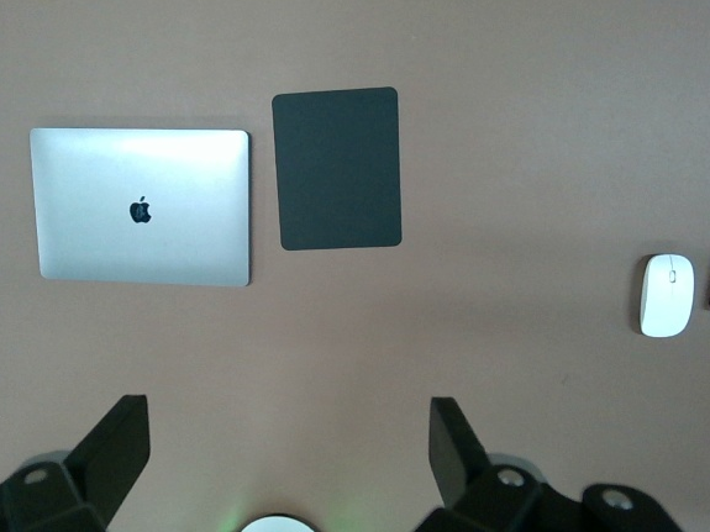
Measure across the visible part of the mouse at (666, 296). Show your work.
Real size ≈ 10.9 cm
Edges: (664, 336), (670, 255)
Apparent size = sqrt((670 - 664)^2 + (336 - 255)^2) = 81 px
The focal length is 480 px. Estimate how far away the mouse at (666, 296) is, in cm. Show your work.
Depth = focal length * real size / apparent size = 480 * 10.9 / 81 = 64.6 cm
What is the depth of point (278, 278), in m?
0.665
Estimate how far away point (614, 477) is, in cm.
68.0
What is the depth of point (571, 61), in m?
0.598
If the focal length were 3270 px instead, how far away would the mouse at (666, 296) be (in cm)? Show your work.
Depth = focal length * real size / apparent size = 3270 * 10.9 / 81 = 440.0 cm
